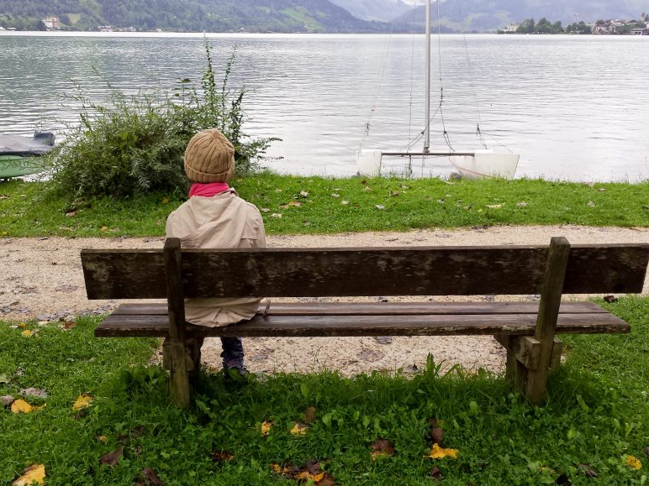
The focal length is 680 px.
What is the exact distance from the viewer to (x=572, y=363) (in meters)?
4.66

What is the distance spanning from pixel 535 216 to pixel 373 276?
6.58 meters

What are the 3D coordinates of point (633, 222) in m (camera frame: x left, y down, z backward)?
(-4.21, -0.29, -9.28)

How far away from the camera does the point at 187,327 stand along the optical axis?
367cm

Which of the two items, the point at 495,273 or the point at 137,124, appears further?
the point at 137,124

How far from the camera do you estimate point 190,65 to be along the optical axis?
7390cm

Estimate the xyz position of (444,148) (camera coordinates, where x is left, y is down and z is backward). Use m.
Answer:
(-4.75, -3.77, -26.88)

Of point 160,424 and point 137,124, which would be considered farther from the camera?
point 137,124

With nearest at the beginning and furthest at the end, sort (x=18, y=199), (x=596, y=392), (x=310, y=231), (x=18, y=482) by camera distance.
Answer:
(x=18, y=482), (x=596, y=392), (x=310, y=231), (x=18, y=199)

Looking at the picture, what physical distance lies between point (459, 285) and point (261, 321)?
3.62 ft

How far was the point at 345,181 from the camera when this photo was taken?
38.5ft

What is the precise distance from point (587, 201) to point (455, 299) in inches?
186

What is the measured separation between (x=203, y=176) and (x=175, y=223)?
12.0 inches

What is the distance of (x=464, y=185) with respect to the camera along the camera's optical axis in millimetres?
11626

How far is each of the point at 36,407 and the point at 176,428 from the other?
1.00 metres

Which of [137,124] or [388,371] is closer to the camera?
[388,371]

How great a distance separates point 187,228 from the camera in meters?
3.75

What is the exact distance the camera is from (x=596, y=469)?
11.2 feet

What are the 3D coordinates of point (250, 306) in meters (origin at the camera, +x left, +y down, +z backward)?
(0.41, 0.36, -3.77)

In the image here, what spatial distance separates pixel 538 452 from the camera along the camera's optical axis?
3520 mm

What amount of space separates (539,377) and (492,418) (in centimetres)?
35

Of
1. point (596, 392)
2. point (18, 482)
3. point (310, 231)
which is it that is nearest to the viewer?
point (18, 482)

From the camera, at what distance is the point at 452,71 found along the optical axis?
73610 mm
